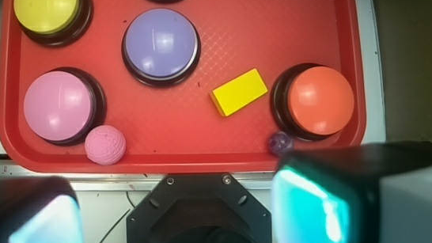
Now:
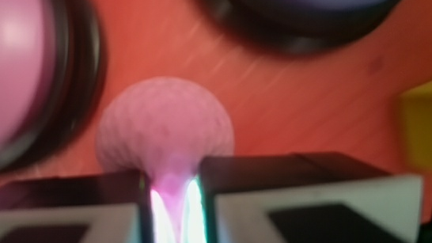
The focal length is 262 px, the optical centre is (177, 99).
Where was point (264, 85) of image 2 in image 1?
[160, 97]
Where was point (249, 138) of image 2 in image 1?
[158, 116]
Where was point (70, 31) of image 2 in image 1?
[95, 94]
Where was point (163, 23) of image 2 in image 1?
[122, 83]
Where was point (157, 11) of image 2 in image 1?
[120, 79]
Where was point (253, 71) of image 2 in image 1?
[155, 94]
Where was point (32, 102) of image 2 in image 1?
[89, 115]
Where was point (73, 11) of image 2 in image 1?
[94, 87]
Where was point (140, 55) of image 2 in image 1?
[117, 95]
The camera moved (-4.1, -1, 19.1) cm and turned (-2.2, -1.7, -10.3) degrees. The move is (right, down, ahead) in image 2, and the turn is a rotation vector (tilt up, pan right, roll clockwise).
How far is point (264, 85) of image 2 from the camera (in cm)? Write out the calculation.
Same point in image 1: (160, 97)
Lens distortion: small
Without the rotation = (160, 97) rotated by (2.2, 1.7, 10.3) degrees = (169, 85)
Parallax in x = 169 − 264 = -95 px
Pixels from centre = 169 − 177 = -8 px
Depth = (focal length × move right − pixels from centre × move ahead) / parallax = (262 × (-4.1) − (-8) × 19.1) / (-95) = (-1074.2 − (-152.8)) / (-95) = -921.4 / (-95) = 9.7 cm
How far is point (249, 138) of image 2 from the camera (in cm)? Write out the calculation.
Same point in image 1: (158, 116)
Lens distortion: small
Without the rotation = (158, 116) rotated by (2.2, 1.7, 10.3) degrees = (164, 103)
Parallax in x = 164 − 249 = -85 px
Pixels from centre = 164 − 177 = -13 px
Depth = (focal length × move right − pixels from centre × move ahead) / parallax = (262 × (-4.1) − (-13) × 19.1) / (-85) = (-1074.2 − (-248.3)) / (-85) = -825.9 / (-85) = 9.7 cm
